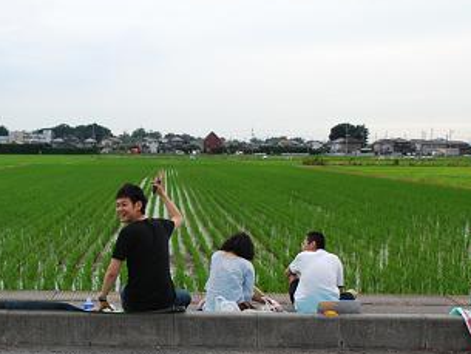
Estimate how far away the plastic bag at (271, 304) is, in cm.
734.2
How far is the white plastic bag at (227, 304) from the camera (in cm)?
674.6
